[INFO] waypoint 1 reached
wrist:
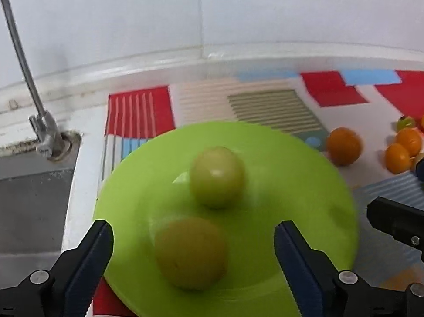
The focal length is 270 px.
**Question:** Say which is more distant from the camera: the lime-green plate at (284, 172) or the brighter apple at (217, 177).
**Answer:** lime-green plate

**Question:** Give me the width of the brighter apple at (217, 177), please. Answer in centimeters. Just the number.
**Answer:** 4.4

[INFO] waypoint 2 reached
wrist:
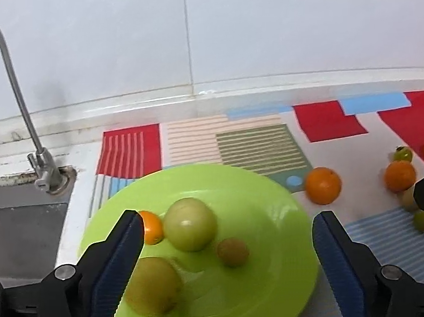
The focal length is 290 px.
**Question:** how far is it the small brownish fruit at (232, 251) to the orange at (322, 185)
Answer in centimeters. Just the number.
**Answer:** 11.8

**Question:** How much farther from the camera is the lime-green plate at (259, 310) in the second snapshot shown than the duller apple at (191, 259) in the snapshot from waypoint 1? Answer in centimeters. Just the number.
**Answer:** 4.7

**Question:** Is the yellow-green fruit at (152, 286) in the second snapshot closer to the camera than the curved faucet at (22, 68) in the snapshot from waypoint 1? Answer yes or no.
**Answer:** yes

